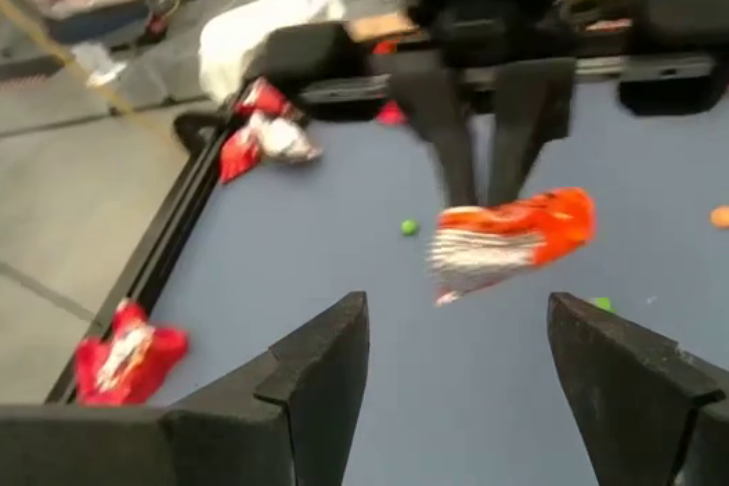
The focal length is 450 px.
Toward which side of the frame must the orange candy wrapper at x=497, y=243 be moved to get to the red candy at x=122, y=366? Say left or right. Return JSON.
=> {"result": "left"}
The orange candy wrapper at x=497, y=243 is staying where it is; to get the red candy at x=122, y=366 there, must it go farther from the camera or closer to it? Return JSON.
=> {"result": "closer"}
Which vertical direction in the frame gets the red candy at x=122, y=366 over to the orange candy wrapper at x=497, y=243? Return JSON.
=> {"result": "up"}
